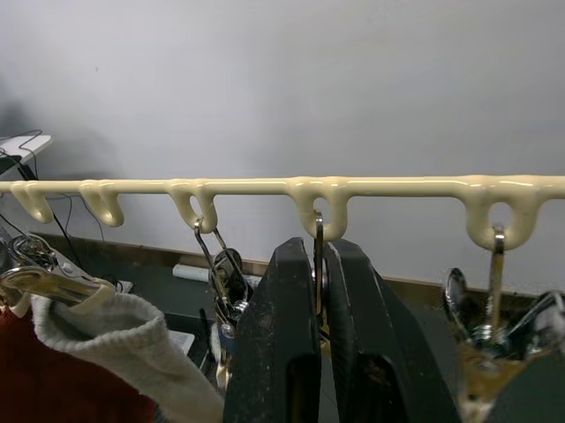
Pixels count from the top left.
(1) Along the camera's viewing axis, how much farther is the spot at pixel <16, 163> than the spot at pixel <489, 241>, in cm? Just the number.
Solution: 71.7
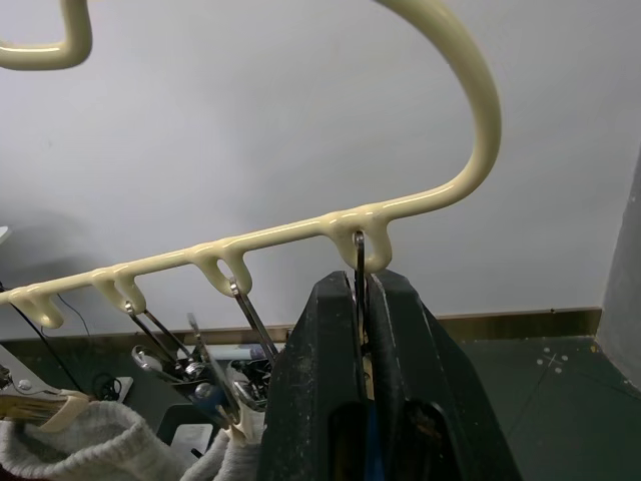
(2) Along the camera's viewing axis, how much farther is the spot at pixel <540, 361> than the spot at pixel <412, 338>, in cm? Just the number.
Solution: 87.2
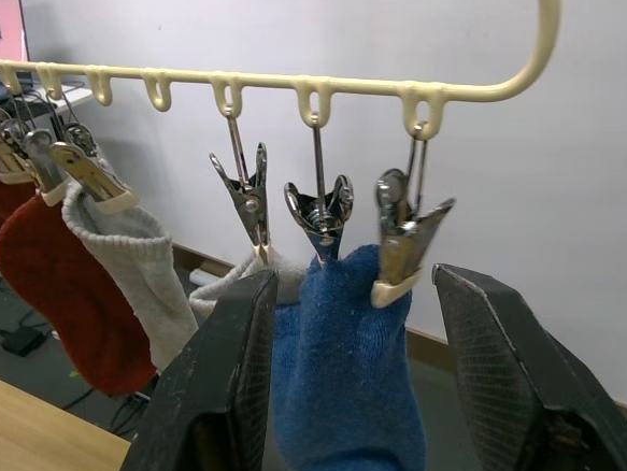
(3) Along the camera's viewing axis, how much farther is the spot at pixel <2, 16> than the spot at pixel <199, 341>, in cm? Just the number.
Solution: 88.1
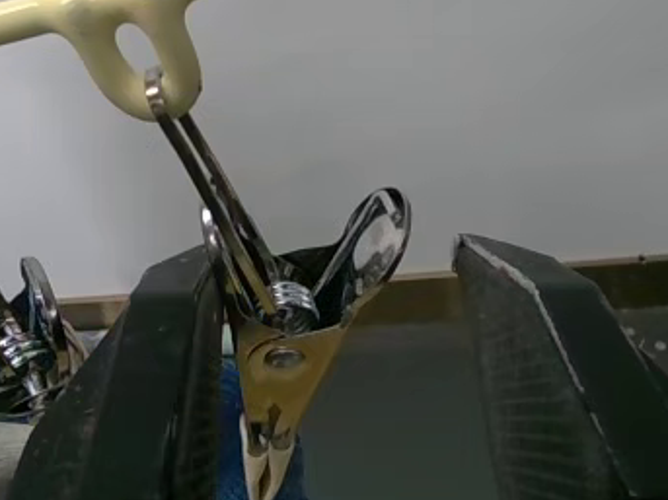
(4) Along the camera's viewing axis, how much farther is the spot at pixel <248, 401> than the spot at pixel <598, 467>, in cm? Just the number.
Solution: 5.3
